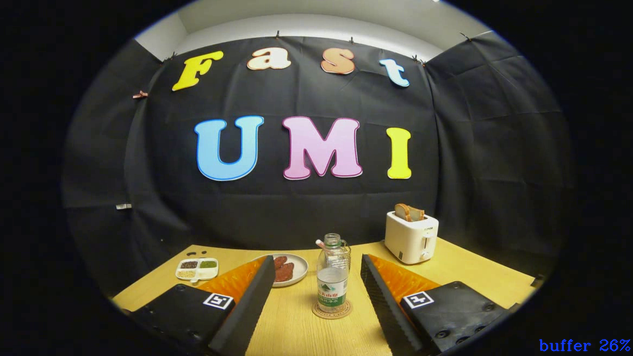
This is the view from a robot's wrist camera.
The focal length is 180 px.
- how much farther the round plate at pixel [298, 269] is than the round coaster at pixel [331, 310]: 213 mm
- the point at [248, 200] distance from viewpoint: 671 mm
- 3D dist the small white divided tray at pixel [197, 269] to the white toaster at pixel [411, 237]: 708 mm
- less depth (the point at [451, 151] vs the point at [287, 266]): the point at [287, 266]
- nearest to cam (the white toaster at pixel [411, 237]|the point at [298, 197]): the white toaster at pixel [411, 237]
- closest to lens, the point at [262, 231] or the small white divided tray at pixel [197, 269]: the small white divided tray at pixel [197, 269]
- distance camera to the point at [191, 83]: 626 mm
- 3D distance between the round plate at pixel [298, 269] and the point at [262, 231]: 262 mm
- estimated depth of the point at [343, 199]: 743 mm
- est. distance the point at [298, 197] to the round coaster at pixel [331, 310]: 500 mm
